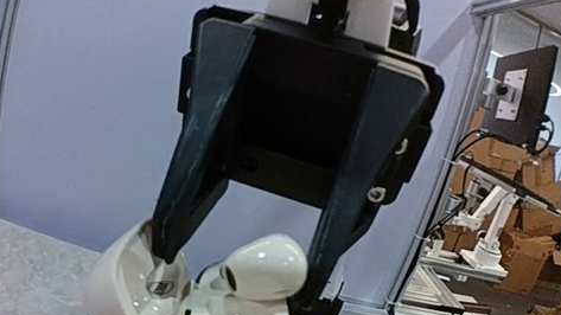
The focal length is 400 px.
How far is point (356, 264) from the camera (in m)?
0.877
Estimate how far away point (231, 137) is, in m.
0.155
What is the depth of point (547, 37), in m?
3.446
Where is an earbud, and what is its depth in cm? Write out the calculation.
Location: (267, 270)
Endpoints: (231, 289), (302, 253)
Apparent span = √((302 - 231)² + (289 - 253)²) = 80 px
Actual span ≈ 1.7 cm
Distance = focal length · actual span / apparent span = 400 · 1.7 / 80 = 8.5 cm
